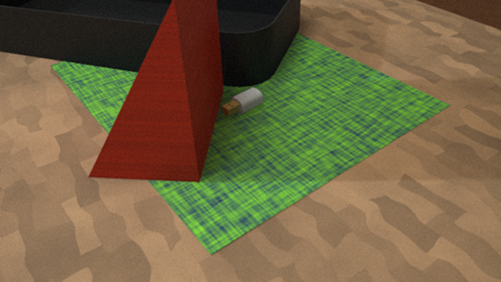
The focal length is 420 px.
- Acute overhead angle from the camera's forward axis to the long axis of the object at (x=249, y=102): 49°
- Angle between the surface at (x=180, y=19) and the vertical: 1°
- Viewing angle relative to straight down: 51°
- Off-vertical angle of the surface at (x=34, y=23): 0°
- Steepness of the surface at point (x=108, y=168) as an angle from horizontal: 90°
